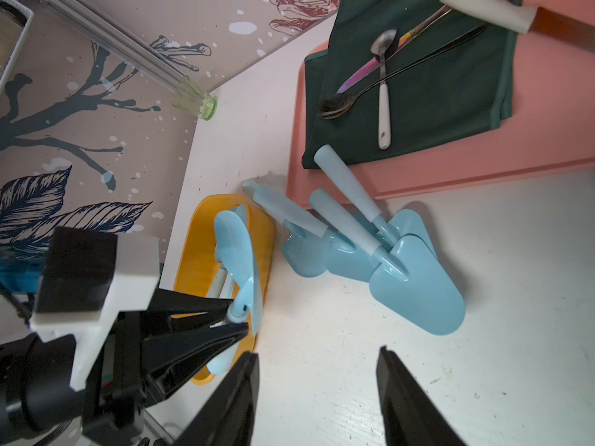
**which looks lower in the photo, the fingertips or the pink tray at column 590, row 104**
the fingertips

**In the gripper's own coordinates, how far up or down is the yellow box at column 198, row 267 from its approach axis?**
0.178 m down

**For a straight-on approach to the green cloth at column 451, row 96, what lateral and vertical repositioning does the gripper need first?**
0.146 m to the right, 0.078 m up

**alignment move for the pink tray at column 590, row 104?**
0.226 m to the right, 0.076 m up

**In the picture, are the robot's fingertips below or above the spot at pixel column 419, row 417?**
above

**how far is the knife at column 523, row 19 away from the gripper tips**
0.334 m

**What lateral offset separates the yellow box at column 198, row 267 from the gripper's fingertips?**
0.209 m to the left

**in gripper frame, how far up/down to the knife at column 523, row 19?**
0.141 m up

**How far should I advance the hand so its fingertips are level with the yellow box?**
0.297 m

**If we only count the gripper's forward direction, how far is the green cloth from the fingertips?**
0.238 m

